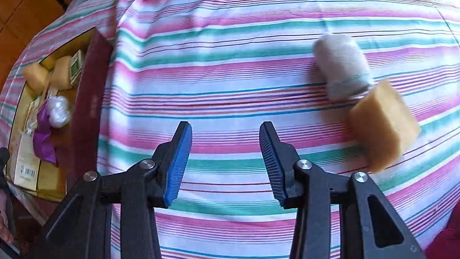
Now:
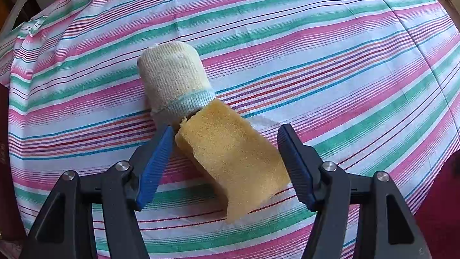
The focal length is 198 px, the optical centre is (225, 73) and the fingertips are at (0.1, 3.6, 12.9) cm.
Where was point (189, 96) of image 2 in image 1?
[363, 75]
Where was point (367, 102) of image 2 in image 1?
[443, 106]
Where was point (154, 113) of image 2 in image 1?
[336, 84]
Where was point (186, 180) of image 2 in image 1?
[343, 142]
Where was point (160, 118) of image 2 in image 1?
[341, 88]
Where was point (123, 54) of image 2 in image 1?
[279, 35]
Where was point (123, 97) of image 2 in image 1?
[285, 71]
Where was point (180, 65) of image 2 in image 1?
[356, 52]
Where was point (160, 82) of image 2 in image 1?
[344, 61]
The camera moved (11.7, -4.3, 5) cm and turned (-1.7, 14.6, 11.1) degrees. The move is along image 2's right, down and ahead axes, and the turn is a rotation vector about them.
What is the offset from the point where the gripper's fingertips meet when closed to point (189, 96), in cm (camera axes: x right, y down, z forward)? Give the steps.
Same point in image 1: (363, 75)
Lens distortion: too large to triangulate
Depth ≈ 14.1 cm
Right of the camera = (x − centre x) × depth / focal length = (189 − 225) × 14.1 / 198 = -2.6 cm
Down from the camera = (y − centre y) × depth / focal length = (96 − 73) × 14.1 / 198 = 1.6 cm
Offset = (right, down, depth) − fingertips = (-2.6, 1.6, 14.1) − (0.1, 3.6, 12.9) = (-2.7, -2.0, 1.2) cm
Between the fingers? no
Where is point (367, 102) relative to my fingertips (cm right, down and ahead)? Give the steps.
Same point in image 1: (443, 106)
Lens distortion: too large to triangulate
Depth ≈ 16.0 cm
Right of the camera ≈ 14.3 cm
Down from the camera ≈ 2.9 cm
Offset = (right, down, depth) − fingertips = (14.3, 2.9, 16.0) − (0.1, 3.6, 12.9) = (14.2, -0.7, 3.1) cm
Between the fingers? no
